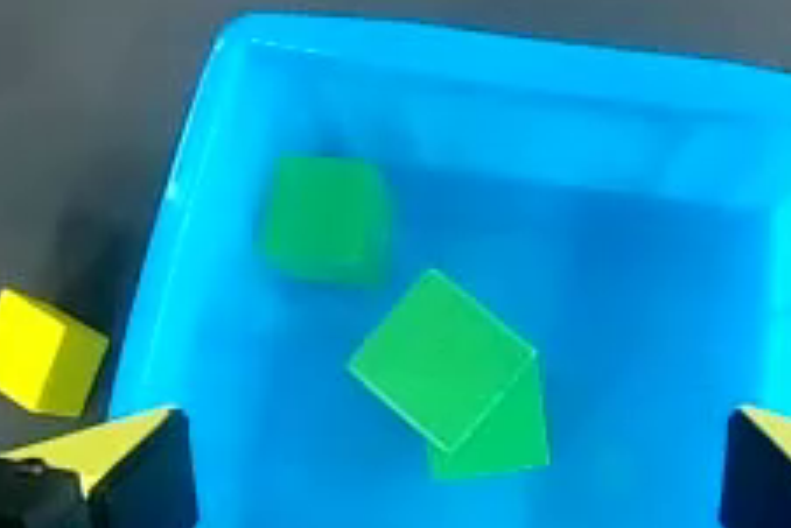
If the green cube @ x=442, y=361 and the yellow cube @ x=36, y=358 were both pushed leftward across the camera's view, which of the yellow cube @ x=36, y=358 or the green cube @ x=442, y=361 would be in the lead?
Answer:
The yellow cube
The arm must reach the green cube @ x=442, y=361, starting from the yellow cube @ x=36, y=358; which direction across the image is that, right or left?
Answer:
Right
